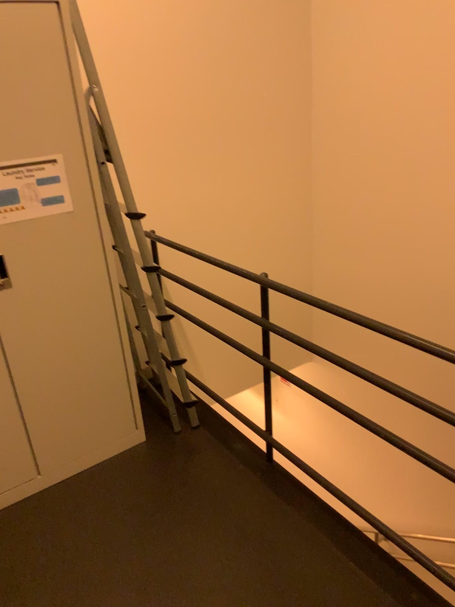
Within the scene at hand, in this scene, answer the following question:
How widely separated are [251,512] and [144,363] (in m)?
0.90

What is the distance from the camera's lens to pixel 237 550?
183cm

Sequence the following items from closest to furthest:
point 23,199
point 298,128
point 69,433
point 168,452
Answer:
point 23,199, point 69,433, point 168,452, point 298,128

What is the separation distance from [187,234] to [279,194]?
702 millimetres

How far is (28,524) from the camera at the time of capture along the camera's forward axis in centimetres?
202

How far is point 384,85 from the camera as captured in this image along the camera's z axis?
265 cm

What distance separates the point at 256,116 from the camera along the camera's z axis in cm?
293

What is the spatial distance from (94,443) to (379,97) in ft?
7.46

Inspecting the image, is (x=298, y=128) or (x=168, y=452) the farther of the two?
(x=298, y=128)

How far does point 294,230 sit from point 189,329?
0.98 metres

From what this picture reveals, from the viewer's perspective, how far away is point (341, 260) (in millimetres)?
3252

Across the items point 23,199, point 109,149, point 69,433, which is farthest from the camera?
point 69,433

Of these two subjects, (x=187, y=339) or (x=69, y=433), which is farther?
(x=187, y=339)

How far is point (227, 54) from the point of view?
8.89 feet

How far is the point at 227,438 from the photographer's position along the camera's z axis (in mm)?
2422

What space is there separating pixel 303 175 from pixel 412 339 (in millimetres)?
2089

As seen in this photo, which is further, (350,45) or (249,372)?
(249,372)

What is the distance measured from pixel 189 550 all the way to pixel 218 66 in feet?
7.63

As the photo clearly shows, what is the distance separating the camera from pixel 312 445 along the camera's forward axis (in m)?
3.99

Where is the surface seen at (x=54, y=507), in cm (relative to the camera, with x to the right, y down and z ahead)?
(-71, 87, 209)

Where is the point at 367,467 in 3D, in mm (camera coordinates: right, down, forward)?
(997, 1205, 3564)

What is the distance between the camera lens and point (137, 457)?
2.34 meters

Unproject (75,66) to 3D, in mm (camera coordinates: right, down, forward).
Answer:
(-541, -827, 1808)
